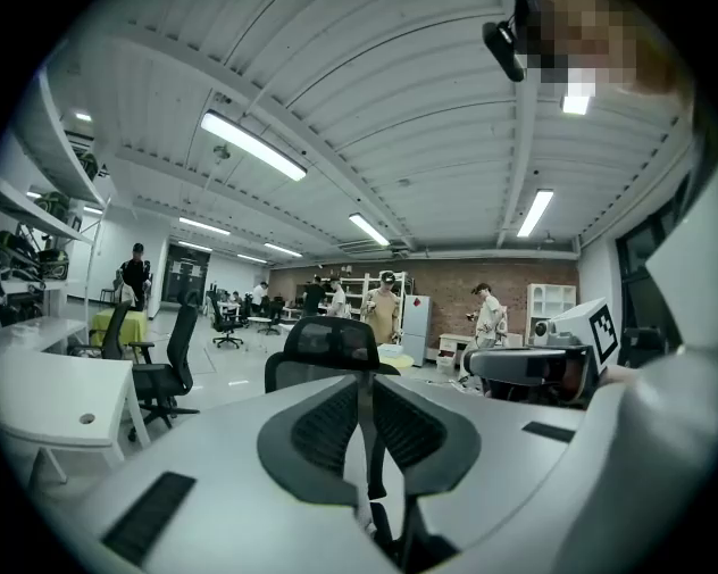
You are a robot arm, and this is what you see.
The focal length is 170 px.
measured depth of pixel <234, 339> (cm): 320
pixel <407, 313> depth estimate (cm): 346
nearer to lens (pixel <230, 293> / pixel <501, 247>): pixel <501, 247>
